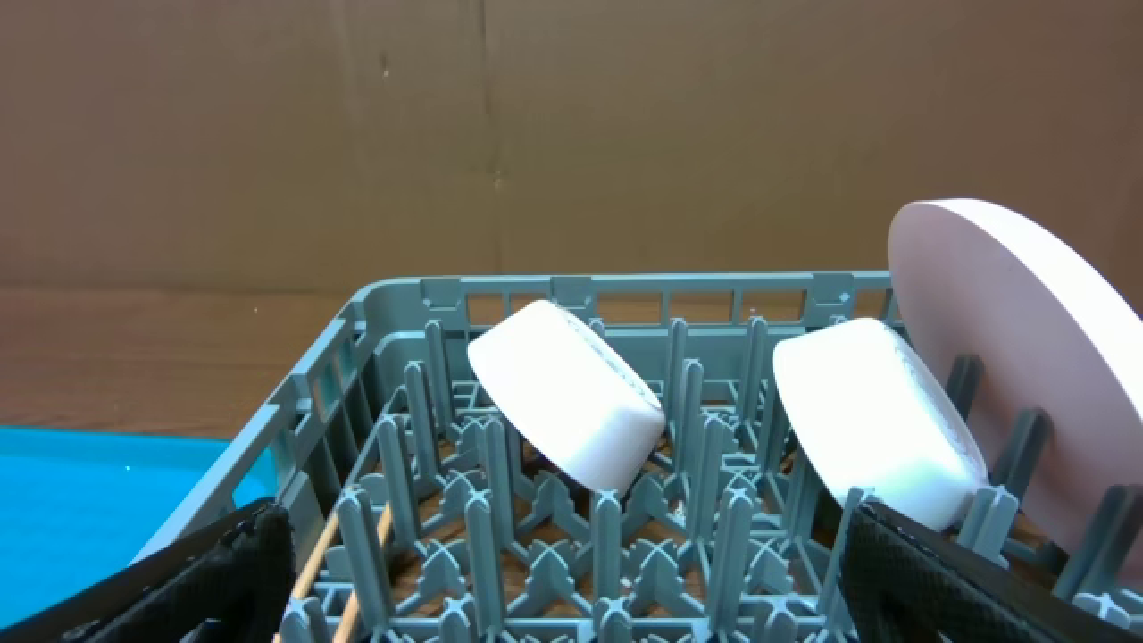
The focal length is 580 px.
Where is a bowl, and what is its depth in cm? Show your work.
Pixel: (570, 393)
Opposite edges: (499, 323), (642, 466)
Apparent span = √((642 - 499)² + (466 - 323)²) = 202 px
Real span ≈ 10.2 cm
Distance = focal length × real span / apparent span = 580 × 10.2 / 202 = 29.3 cm
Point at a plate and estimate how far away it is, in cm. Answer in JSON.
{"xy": [1034, 340], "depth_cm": 22.2}
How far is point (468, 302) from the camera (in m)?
0.428
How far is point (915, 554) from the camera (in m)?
0.076
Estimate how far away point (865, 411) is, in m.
0.252
